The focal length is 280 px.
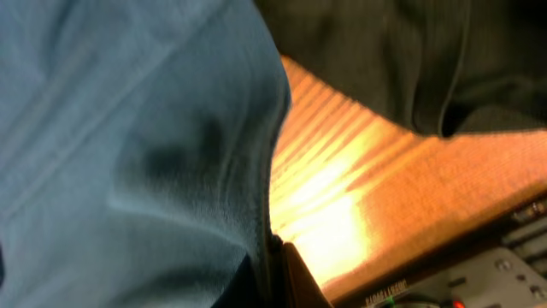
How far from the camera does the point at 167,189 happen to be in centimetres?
22.3

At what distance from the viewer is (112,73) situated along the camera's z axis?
0.204 meters

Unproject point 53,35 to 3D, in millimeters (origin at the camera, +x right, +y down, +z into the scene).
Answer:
(-156, -84, 197)

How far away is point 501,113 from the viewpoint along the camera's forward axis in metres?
0.167

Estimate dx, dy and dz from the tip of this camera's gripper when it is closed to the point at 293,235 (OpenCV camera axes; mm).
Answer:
(21, 42, 162)

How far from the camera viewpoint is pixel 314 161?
21.4cm

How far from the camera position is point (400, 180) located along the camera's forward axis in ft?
0.678

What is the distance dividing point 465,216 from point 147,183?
0.254m

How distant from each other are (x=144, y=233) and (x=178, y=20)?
19.0cm

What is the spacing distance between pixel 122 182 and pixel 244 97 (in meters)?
0.141

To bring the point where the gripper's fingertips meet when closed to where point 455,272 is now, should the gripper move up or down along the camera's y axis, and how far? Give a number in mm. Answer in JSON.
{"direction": "down", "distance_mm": 54}

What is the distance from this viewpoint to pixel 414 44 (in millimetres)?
154

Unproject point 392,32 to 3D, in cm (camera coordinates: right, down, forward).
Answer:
(6.8, -6.7, 15.4)

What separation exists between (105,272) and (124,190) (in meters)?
0.117

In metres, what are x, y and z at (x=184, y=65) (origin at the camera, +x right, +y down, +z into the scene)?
(-0.061, -0.062, 0.195)

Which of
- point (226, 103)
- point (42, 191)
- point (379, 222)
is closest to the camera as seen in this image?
point (226, 103)

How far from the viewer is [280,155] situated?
0.217 meters

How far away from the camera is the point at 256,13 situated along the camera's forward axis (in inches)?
6.68

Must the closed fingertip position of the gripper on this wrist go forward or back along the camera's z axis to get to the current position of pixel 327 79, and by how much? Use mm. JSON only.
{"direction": "forward", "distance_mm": 82}

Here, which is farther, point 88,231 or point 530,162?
point 88,231

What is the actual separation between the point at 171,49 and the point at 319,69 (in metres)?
0.102

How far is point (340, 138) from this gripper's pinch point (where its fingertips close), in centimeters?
12.5

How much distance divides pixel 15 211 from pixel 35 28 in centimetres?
21.1

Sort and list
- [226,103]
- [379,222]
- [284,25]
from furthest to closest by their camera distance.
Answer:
[379,222], [226,103], [284,25]

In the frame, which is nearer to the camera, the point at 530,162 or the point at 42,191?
the point at 530,162

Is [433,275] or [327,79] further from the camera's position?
[433,275]

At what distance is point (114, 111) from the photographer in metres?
0.221
